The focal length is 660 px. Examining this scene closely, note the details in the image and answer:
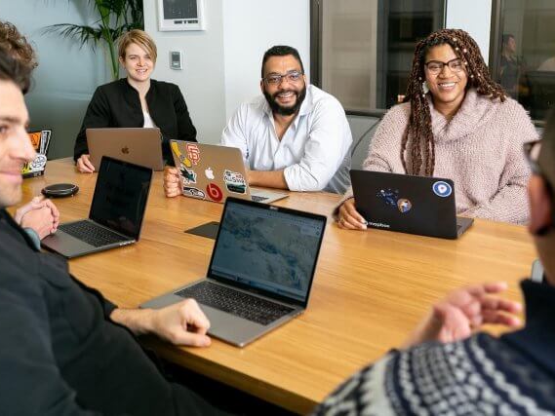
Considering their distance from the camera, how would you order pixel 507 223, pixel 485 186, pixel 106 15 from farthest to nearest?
1. pixel 106 15
2. pixel 485 186
3. pixel 507 223

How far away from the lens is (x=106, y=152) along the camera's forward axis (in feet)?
10.0

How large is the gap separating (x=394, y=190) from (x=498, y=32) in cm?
217

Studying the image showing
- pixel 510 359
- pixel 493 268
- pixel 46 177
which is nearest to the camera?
pixel 510 359

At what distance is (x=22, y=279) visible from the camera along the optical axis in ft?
3.49

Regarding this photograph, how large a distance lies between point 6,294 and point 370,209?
133 centimetres

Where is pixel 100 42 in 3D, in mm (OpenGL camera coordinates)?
(-1489, 1399, -5557)

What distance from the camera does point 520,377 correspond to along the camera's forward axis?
0.60m

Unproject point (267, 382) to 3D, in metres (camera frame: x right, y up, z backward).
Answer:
(-0.02, -0.32, -1.21)

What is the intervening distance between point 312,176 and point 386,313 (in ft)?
4.63

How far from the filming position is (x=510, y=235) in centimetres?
205

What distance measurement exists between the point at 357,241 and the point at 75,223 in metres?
0.98

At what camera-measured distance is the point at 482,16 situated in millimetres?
3793

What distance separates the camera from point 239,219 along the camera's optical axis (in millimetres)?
1633

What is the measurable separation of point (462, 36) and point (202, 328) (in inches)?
71.9

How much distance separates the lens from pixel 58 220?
2.20 meters

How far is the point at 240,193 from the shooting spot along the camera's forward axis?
8.05 feet

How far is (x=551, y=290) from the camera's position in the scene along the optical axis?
639mm

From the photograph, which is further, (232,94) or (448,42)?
(232,94)

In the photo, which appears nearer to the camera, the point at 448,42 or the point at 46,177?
the point at 448,42

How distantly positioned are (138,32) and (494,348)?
347 cm

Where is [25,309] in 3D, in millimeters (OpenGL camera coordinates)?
(-390, -157, -1021)

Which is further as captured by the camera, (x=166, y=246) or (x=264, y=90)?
(x=264, y=90)
